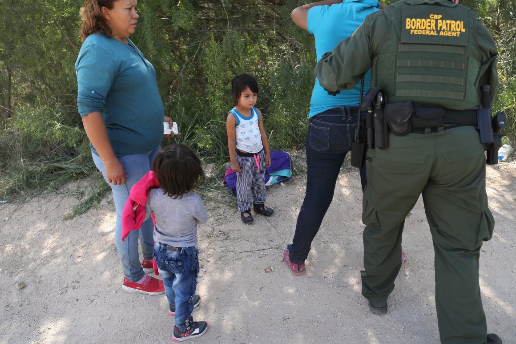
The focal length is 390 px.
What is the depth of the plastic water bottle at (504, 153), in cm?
450.8
